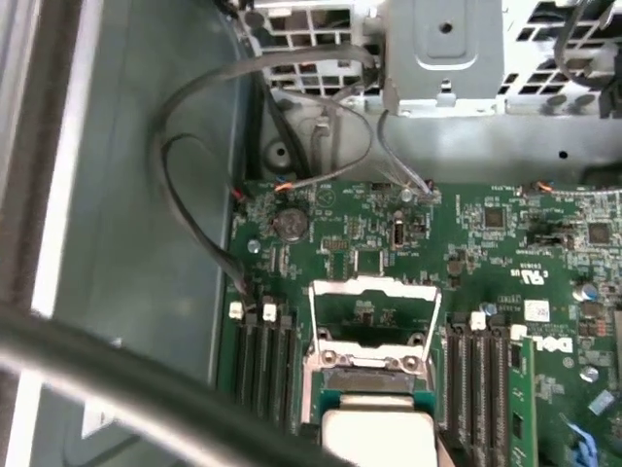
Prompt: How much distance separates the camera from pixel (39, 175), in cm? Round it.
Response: Roughly 10 centimeters.

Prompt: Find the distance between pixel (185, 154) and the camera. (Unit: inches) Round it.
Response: Its depth is about 7 inches.

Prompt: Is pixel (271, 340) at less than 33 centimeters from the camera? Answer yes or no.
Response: yes

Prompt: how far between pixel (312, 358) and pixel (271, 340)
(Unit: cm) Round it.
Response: They're about 3 centimeters apart.

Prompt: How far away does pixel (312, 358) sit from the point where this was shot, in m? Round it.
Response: Close to 0.22 meters.

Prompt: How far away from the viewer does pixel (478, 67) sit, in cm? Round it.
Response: Depth: 16 centimeters.

